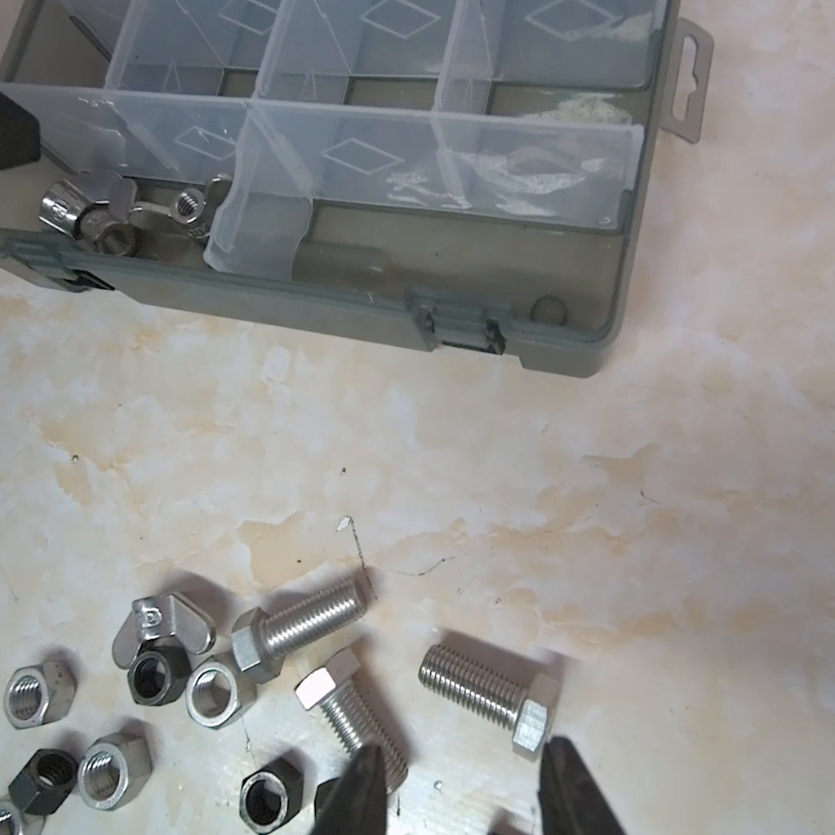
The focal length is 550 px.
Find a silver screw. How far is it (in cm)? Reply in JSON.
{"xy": [512, 703], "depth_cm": 19.1}
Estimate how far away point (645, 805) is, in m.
0.19
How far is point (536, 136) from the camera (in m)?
0.19
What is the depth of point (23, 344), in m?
0.29
